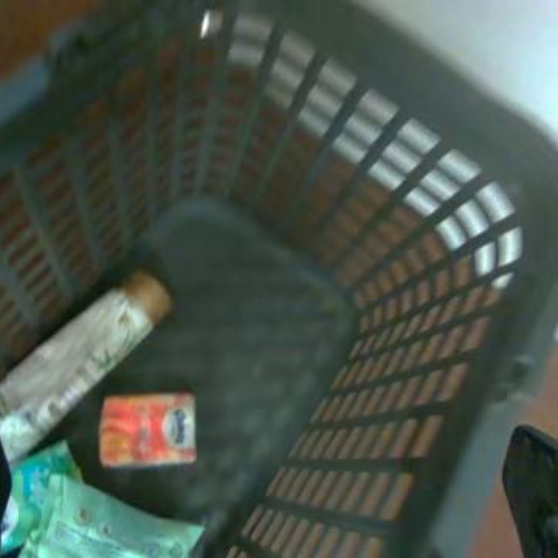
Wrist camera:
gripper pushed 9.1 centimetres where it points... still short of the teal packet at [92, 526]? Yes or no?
Yes
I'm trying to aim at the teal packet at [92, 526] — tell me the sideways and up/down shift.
12.4 centimetres left, then 25.4 centimetres down
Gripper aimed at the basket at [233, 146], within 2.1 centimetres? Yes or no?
No
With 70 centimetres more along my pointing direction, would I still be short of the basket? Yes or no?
No
